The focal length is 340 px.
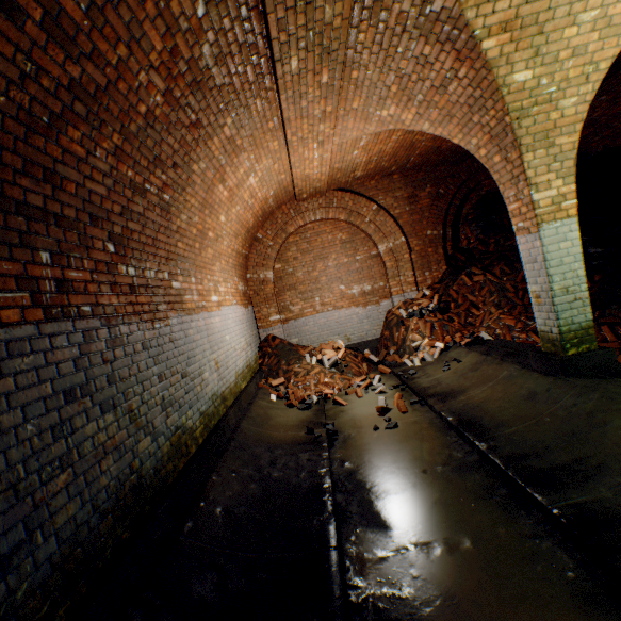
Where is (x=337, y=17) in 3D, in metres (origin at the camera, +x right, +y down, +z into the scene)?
(0.25, -2.86, 3.43)

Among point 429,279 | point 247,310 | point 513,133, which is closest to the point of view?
point 513,133

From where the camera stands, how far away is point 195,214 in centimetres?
500

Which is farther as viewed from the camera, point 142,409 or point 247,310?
point 247,310

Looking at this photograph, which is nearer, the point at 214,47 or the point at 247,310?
the point at 214,47

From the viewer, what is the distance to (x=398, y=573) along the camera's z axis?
2.49 m

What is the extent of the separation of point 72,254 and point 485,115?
4.66 meters

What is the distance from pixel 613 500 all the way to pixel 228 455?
3665 millimetres

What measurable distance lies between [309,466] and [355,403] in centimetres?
251

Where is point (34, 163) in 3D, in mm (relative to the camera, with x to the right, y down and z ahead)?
(-1775, -942, 2152)

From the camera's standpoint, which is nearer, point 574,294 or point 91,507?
point 91,507

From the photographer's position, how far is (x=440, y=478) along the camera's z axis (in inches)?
139

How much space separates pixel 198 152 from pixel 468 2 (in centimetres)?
318

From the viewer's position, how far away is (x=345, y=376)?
796 centimetres

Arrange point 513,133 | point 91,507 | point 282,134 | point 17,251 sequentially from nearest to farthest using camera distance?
point 17,251 → point 91,507 → point 513,133 → point 282,134

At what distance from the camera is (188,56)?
3170 mm

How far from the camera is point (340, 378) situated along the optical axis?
7760mm

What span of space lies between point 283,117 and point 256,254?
471cm

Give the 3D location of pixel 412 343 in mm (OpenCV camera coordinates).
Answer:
(2417, 795, 8179)

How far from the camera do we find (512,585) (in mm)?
2230

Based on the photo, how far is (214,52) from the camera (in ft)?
11.1

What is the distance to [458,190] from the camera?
944 centimetres

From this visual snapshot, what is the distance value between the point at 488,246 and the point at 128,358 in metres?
9.12
